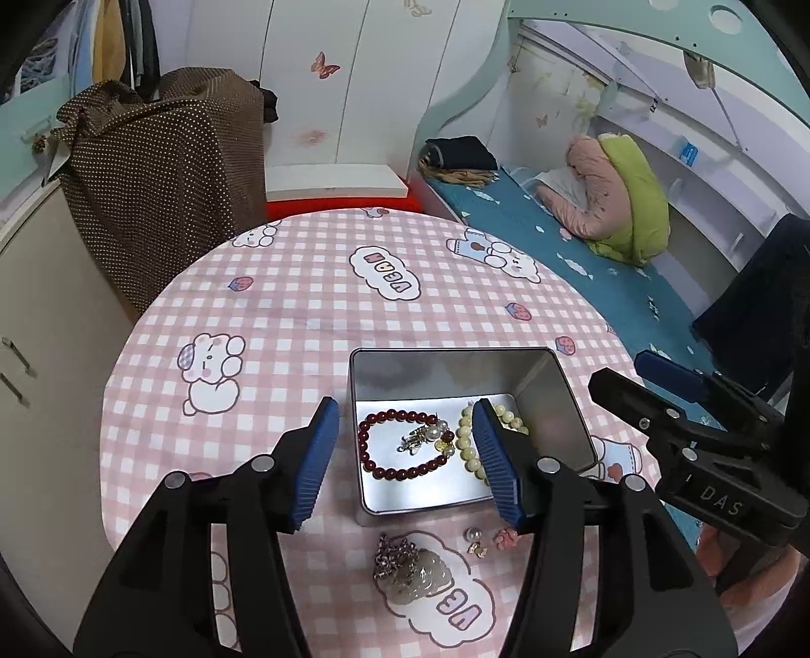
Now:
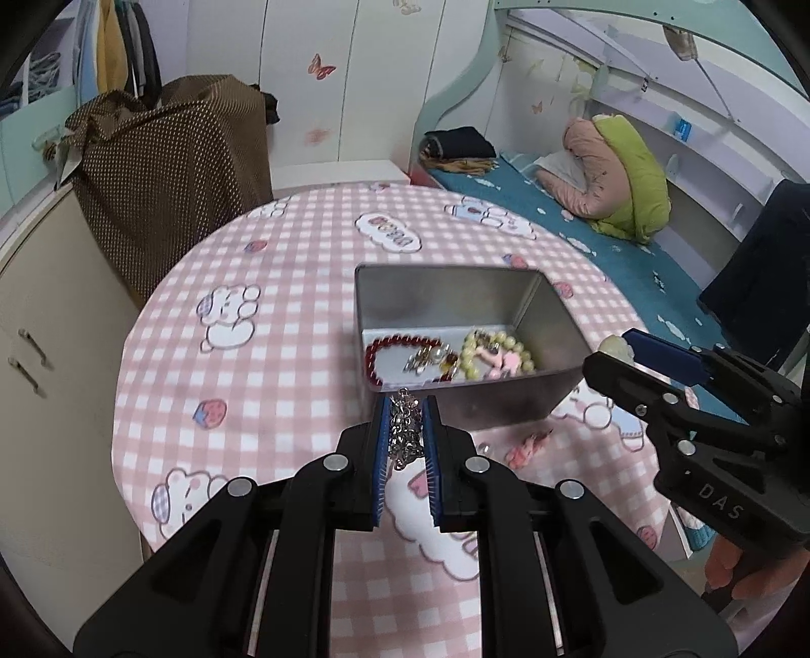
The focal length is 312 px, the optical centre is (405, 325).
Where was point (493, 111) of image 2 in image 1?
[496, 121]
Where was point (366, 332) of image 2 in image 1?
[360, 406]
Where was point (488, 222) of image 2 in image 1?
[491, 261]
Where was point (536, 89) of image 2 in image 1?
[543, 102]
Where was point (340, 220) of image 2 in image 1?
[333, 255]
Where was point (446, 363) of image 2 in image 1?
[441, 442]
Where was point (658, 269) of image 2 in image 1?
[653, 293]
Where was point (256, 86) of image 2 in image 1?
[256, 83]
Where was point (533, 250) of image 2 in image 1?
[537, 297]
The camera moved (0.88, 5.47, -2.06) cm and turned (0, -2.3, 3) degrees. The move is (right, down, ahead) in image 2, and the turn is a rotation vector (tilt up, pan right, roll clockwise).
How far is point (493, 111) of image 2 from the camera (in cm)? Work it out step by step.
In image 1: (496, 121)
Lens distortion: too large to triangulate
Estimated depth ~ 135.7 cm
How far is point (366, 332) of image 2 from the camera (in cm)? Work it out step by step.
In image 1: (360, 406)
Lens distortion: small
With the camera's turn undone = (360, 406) rotated by (0, 2.3, -3) degrees = (377, 408)
Disparity in y = 408 - 332 = 76 px
Pixels from centre = 408 - 325 = 83 px
Depth = (focal length * move down - pixels from centre * move ahead) / disparity = (312 * 5.47 - 83 * (-2.06)) / 76 = (1706.64 - (-170.98)) / 76 = 1877.62 / 76 = 24.7 cm
